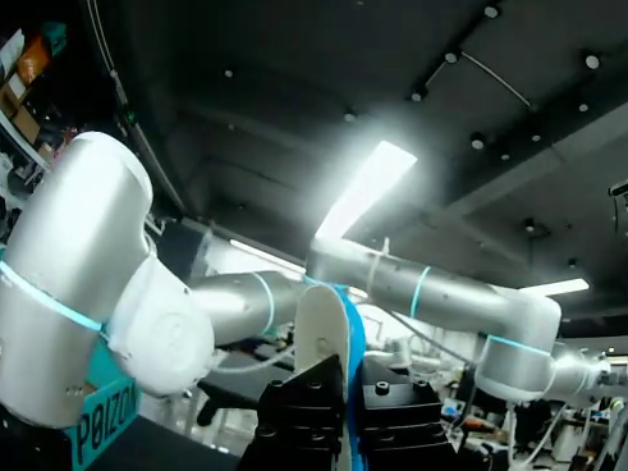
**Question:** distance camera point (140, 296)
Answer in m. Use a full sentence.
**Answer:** Point (140, 296) is at a depth of 0.15 m.

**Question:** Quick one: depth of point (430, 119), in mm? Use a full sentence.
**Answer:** The camera is separated from point (430, 119) by 1905 mm.

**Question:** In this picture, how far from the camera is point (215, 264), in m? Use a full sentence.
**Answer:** Seen from the camera, point (215, 264) lies at a depth of 5.04 m.

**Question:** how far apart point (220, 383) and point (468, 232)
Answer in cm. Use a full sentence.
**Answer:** In the real scene, point (220, 383) and point (468, 232) are separated by 300 cm, point to point.

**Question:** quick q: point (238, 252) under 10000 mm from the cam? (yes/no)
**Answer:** yes

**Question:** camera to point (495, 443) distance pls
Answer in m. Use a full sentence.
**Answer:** Point (495, 443) has a depth from the camera of 1.26 m.

